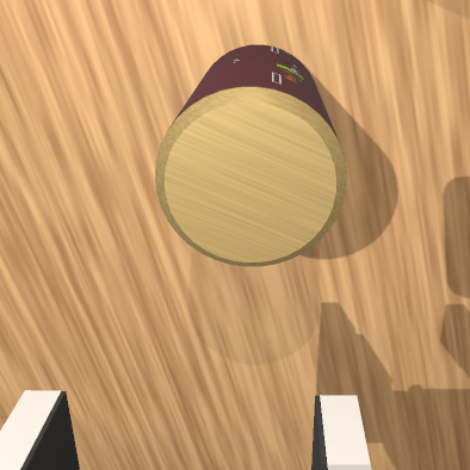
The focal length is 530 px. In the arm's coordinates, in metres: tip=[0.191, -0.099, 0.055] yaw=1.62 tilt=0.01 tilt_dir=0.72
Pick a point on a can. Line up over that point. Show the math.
Can: pixel (252, 161)
Spot straight below the gripper: (231, 208)
Error right in the image ≈ 0.008 m
Error up in the image ≈ 0.017 m
Image right, in the arm's axes = (cos(yaw), sin(yaw)) = (cos(1.62), sin(1.62)) = (-0.049, 0.999)
Image up, in the arm's axes = (-sin(yaw), cos(yaw)) = (-0.999, -0.049)
Move = error right · image right + error up · image up = 0.008 · (-0.049, 0.999) + 0.017 · (-0.999, -0.049) = (-0.017, 0.007) m
Target = tip + move = (0.191, -0.099) + (-0.017, 0.007) = (0.174, -0.092) m
Distance to move = √((-0.017)² + 0.007²) = 0.018 m
Lined up already (within 0.02 m)? 0.018 < 0.02, so yes
